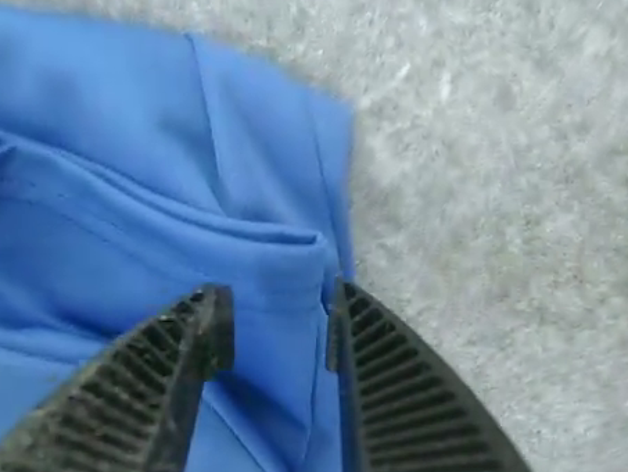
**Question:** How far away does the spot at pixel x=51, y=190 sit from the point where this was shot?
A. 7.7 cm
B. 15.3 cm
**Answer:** B

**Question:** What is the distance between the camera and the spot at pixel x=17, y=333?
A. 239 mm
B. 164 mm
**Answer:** B

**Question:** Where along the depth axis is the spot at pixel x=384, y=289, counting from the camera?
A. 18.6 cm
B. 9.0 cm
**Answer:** A

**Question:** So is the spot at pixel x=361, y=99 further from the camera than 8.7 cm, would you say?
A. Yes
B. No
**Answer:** A

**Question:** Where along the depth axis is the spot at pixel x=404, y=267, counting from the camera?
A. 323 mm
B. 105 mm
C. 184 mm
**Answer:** C

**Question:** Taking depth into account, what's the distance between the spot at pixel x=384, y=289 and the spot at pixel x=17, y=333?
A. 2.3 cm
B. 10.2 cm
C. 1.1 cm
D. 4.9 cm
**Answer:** B

